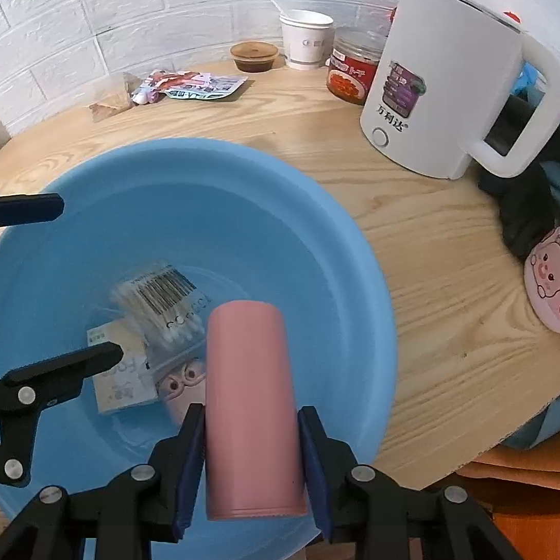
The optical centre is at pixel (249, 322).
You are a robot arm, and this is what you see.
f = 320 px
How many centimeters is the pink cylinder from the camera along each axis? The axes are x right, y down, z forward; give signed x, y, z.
(0.0, 2.8, 10.0)
